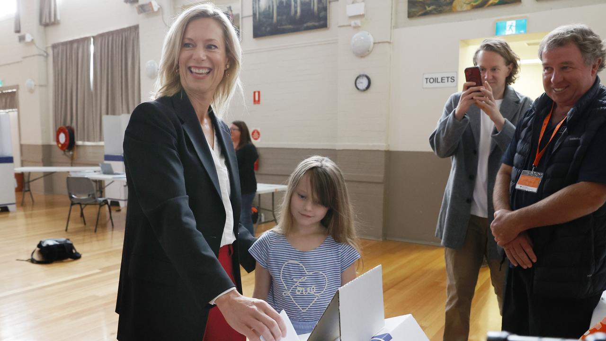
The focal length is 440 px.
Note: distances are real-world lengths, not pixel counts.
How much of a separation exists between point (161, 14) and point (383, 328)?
8.16 metres

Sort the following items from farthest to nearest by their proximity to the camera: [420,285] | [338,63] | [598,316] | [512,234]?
[338,63] → [420,285] → [512,234] → [598,316]

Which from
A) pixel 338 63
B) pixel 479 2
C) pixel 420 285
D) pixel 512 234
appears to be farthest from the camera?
pixel 338 63

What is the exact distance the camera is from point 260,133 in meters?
7.27

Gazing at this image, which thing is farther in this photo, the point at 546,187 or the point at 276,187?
the point at 276,187

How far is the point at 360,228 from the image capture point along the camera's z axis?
6.11m

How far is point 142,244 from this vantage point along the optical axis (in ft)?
3.77

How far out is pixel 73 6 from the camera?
32.3 ft

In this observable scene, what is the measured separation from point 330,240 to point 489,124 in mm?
1257

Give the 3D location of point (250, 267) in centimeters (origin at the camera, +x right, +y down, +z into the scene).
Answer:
(-18, 34, 152)

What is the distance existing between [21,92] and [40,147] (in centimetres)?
156

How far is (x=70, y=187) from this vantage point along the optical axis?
6531mm

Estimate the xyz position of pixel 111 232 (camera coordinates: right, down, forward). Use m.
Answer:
(-2.83, 0.91, 6.46)

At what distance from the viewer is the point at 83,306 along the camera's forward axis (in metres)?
3.59

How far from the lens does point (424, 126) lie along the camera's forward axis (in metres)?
5.70

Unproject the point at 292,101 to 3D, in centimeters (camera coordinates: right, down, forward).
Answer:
(-17, -109, 690)

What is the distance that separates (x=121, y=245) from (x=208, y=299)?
5.19 meters

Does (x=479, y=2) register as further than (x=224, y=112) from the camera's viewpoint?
Yes

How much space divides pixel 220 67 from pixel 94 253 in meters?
4.70

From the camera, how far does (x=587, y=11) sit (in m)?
4.64

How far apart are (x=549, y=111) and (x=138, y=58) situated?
842 cm

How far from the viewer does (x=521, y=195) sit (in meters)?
1.71

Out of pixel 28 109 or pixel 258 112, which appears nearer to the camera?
pixel 258 112
